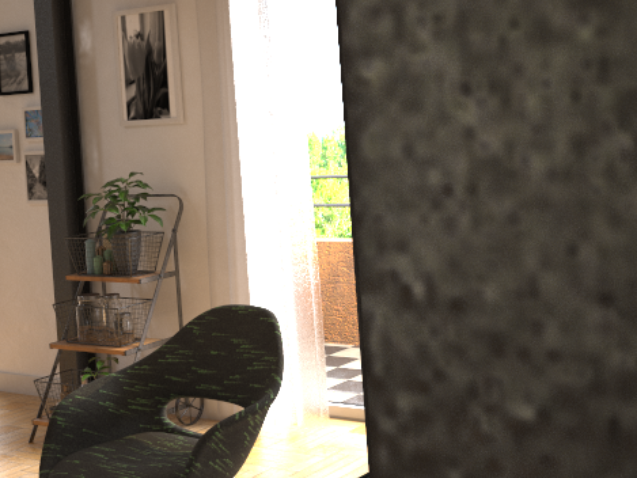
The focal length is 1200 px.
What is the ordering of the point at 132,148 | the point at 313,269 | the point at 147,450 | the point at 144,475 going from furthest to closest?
the point at 132,148 → the point at 313,269 → the point at 147,450 → the point at 144,475

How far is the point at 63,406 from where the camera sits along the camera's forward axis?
3.93 m

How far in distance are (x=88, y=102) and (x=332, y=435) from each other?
209 cm

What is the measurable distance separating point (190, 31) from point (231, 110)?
0.46 meters

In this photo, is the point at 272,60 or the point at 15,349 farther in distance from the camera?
the point at 15,349

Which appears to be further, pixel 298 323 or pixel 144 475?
pixel 298 323

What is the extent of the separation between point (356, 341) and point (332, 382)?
0.25 meters

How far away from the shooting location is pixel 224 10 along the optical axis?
5465mm

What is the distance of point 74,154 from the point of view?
6160 millimetres

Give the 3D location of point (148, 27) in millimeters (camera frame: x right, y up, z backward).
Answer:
(-828, 1023, -5778)

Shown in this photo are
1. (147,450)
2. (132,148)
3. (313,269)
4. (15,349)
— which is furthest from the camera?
(15,349)

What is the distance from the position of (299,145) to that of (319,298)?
675 mm

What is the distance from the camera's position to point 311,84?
556cm

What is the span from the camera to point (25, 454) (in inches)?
218

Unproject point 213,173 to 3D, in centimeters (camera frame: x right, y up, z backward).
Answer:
(-49, 31, -562)

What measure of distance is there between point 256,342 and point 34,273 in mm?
2933

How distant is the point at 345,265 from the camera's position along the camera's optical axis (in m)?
5.59

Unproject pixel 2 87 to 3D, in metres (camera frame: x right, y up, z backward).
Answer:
(-1.72, 0.82, -6.47)

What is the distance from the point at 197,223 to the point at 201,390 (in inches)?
74.2

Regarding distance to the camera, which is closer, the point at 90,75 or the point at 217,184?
the point at 217,184

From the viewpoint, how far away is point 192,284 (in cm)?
586

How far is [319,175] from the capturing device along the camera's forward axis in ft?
18.4

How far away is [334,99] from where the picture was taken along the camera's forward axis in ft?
18.0
